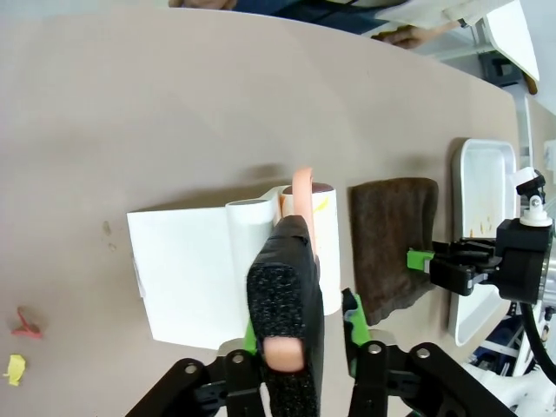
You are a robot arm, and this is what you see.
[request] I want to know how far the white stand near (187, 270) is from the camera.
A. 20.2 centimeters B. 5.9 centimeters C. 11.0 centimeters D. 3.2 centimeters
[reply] A
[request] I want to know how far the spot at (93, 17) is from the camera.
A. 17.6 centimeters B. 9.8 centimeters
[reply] A
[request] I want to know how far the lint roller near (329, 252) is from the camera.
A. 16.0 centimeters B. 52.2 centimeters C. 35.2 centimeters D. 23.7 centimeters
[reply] D
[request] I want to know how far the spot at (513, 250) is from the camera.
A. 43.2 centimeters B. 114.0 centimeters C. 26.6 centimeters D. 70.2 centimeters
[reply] C
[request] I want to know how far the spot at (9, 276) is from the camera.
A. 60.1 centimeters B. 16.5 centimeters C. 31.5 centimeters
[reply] B
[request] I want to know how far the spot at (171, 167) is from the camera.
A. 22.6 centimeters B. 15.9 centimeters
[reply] A
